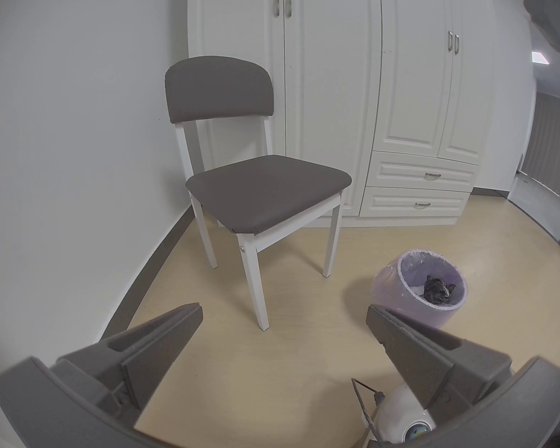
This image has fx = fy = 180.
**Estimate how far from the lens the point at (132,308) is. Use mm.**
About 570 mm.

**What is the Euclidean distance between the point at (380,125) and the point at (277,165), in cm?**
Roughly 53.1 cm in a straight line.

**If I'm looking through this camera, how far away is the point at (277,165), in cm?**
The point at (277,165) sits about 57.6 cm away.

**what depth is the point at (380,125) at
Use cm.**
I'd estimate 68.8 cm.

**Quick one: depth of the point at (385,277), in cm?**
Roughly 48.9 cm from the viewpoint.

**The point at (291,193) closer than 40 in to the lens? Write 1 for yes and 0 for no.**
1

